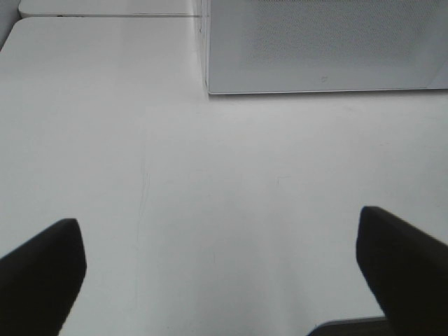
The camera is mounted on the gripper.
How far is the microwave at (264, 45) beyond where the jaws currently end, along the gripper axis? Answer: 38.3 centimetres
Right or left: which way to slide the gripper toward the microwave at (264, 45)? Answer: right
